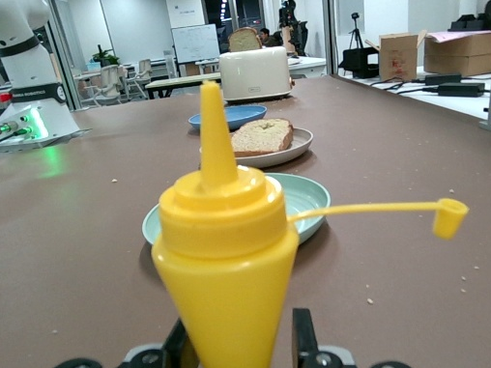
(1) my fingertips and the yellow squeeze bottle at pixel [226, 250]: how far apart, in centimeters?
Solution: 8.0 cm
